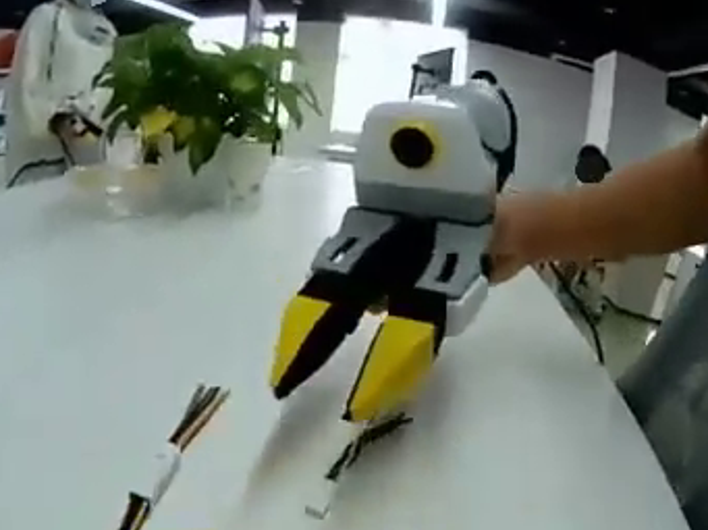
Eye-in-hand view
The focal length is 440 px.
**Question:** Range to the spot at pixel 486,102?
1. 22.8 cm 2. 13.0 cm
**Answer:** 1.

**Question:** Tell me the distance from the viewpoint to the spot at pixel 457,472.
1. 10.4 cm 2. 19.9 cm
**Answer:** 2.

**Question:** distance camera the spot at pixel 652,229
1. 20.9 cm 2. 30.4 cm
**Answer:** 2.

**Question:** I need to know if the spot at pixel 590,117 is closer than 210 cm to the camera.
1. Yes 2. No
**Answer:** 2.

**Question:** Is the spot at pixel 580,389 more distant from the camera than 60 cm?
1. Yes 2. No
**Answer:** 2.

